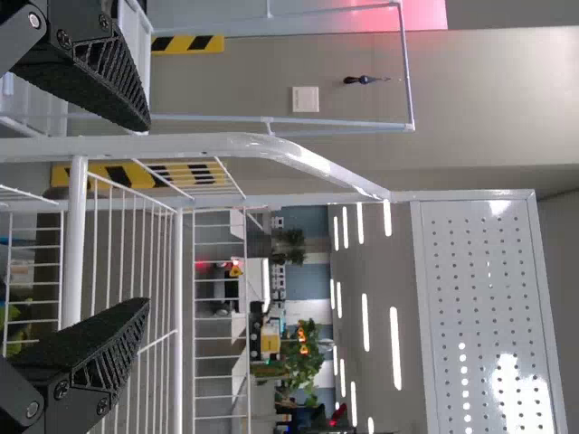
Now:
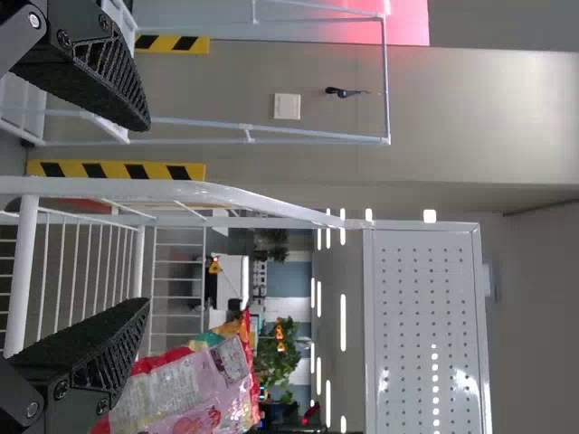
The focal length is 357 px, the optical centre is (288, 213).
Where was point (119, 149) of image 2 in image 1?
hidden
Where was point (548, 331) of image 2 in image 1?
out of view
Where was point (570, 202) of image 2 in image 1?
out of view
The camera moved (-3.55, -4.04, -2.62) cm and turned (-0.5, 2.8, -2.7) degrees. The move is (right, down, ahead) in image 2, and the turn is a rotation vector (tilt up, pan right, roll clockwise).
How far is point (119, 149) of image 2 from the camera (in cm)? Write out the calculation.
Same point in image 1: hidden, so can't triangulate
Estimated depth ≈ 159.8 cm
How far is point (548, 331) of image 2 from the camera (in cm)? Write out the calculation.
Same point in image 1: out of view, so can't triangulate
Estimated depth ≈ 198.5 cm
